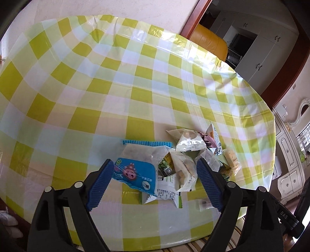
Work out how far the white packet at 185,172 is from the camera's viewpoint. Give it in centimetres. The depth is 17.4 centimetres.
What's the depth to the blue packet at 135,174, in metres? That's 0.137 metres.
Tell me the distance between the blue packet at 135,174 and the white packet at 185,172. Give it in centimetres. Just about 8.1 centimetres.
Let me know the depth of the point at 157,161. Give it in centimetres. Estimated at 15.5 centimetres.
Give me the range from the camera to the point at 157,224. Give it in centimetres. Roughly 14.2 centimetres.
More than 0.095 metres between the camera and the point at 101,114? Yep.
